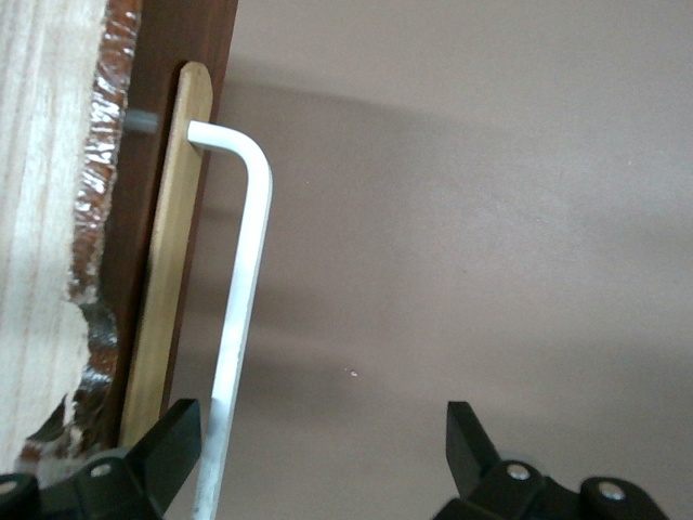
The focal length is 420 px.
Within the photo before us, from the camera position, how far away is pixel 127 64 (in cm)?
11.1

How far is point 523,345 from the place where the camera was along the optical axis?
0.298m

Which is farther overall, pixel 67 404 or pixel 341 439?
pixel 341 439

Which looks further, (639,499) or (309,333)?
(309,333)

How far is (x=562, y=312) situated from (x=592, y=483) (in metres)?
0.219

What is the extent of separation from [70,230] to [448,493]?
0.974 feet

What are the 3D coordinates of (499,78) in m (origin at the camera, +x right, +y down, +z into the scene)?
(0.105, -0.131, 0.293)

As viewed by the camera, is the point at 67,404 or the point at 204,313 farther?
the point at 204,313

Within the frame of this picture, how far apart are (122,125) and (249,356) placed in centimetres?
21.6

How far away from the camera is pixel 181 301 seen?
0.170 metres

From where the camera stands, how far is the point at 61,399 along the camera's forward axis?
0.117m

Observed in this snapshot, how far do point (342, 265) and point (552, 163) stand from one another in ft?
0.541

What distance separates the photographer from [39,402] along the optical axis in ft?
0.391

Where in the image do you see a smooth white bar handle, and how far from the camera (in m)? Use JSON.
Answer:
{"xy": [239, 314], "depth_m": 0.137}

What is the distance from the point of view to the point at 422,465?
302 mm

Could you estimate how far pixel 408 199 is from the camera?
29.6 cm

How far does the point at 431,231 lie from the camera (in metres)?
0.297

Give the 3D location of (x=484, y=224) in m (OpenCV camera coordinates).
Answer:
(0.095, -0.028, 0.296)
